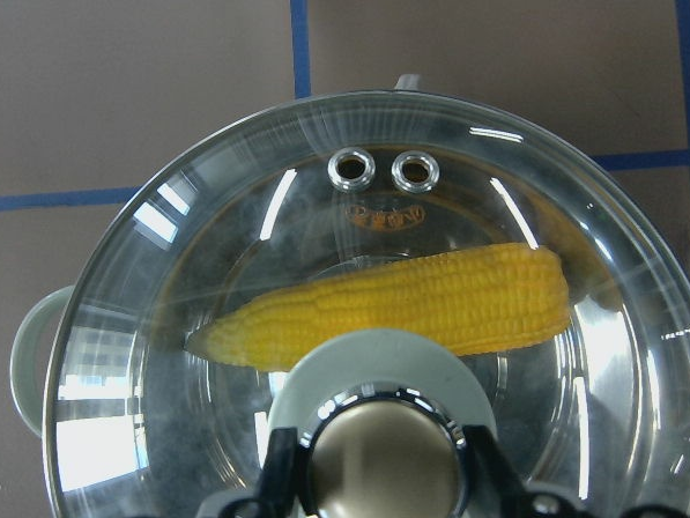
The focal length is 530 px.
* **d(point x=345, y=422, point x=244, y=331) (centimeters):** 12
* **point x=271, y=246 range from camera (centimeters):** 25
* **point x=345, y=422 vs point x=221, y=433 nearer camera:** point x=345, y=422
* **point x=244, y=331 observed depth (centimeters):** 25
* **point x=221, y=433 distance from point x=154, y=311 (centimeters):** 6
* **depth of point x=154, y=311 (centimeters):** 23
* **depth of point x=150, y=317 (centimeters):** 23
